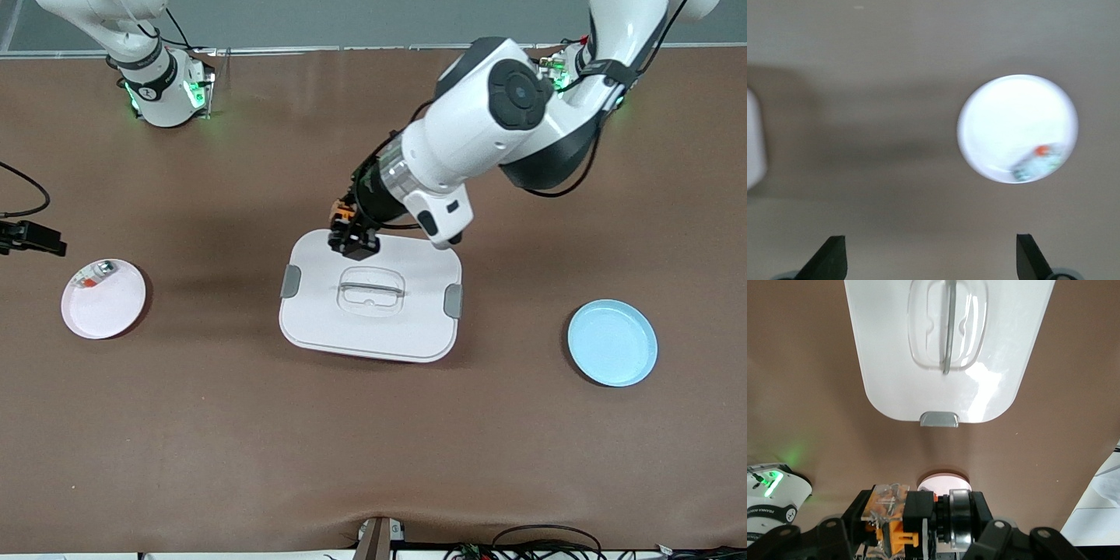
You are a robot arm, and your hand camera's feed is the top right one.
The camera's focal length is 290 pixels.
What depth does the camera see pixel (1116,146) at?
It's roughly 46.8 centimetres from the lens.
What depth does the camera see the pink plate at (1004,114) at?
It's roughly 47.4 centimetres from the lens.
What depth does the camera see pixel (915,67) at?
It's roughly 47.5 centimetres from the lens.
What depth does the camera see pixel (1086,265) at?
It's roughly 54.0 centimetres from the lens.
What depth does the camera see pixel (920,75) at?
It's roughly 47.8 centimetres from the lens.
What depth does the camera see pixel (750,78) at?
It's roughly 51.9 centimetres from the lens.
